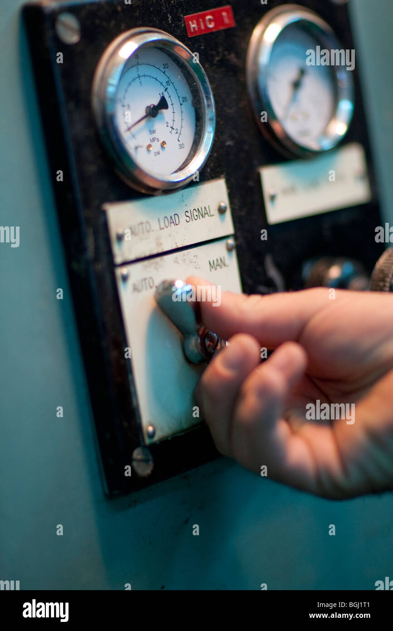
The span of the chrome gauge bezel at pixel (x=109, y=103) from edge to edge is 65 millimetres.
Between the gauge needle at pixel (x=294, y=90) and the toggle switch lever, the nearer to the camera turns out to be the toggle switch lever.
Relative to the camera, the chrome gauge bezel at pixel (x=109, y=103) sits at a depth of 334 millimetres.
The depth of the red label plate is 375 millimetres.
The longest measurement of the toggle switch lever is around 37 millimetres.
